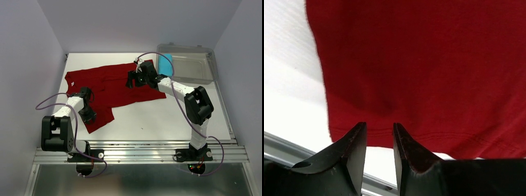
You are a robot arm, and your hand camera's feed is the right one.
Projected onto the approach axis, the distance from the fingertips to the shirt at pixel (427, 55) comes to 0.8 in.
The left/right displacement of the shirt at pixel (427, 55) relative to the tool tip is 1.2 in to the right.
